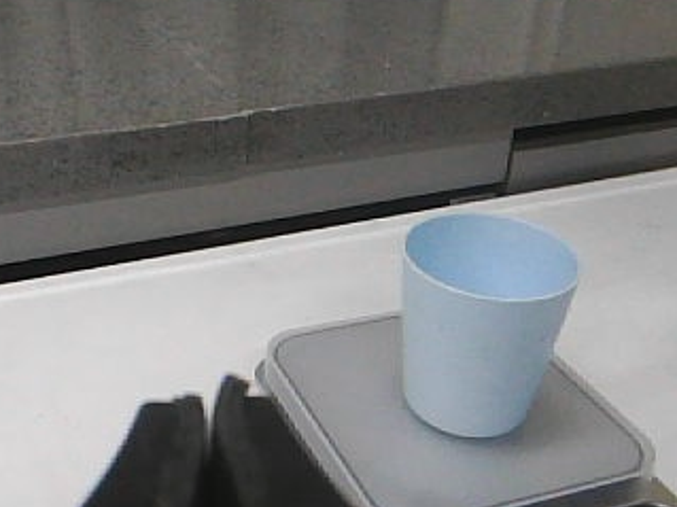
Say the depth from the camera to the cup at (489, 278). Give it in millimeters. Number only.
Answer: 489
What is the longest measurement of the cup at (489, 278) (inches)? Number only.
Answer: 4
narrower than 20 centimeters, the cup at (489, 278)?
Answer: yes
